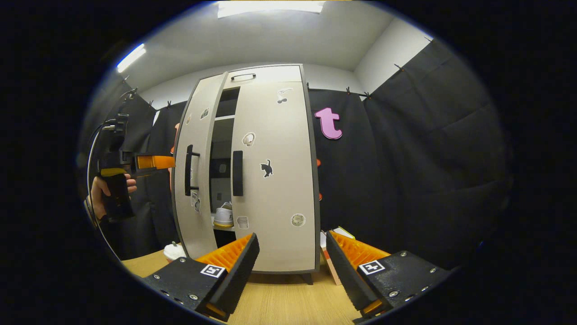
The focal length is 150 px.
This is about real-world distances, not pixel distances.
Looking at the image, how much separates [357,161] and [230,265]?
99.5cm

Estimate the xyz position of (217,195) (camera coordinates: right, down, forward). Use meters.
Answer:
(-0.410, 0.188, 0.731)

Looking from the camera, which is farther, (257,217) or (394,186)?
(394,186)

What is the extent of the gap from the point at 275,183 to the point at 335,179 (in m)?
0.590

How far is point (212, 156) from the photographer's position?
76.7 centimetres

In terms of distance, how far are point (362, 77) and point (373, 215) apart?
6.676ft

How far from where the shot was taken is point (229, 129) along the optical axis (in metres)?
0.627

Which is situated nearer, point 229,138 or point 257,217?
point 257,217

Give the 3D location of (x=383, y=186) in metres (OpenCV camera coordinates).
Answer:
(0.671, 0.166, 0.861)

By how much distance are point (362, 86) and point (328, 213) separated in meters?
1.969

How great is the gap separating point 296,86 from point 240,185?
474 millimetres

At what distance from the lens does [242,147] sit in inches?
17.78

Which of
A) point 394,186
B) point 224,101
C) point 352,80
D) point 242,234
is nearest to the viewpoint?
point 242,234

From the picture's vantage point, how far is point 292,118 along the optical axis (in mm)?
470

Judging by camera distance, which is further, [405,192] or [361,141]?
[361,141]

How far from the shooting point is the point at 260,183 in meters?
0.431

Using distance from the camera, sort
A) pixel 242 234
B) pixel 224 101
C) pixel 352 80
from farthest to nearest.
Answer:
1. pixel 352 80
2. pixel 224 101
3. pixel 242 234

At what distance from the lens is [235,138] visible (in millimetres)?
458

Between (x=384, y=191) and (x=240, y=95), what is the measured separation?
1.077 meters

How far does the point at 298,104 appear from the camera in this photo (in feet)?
1.581

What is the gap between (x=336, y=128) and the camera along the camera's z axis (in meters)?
0.984

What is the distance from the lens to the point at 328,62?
1.620m

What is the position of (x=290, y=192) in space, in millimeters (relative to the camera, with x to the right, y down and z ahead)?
(2, 90, 426)
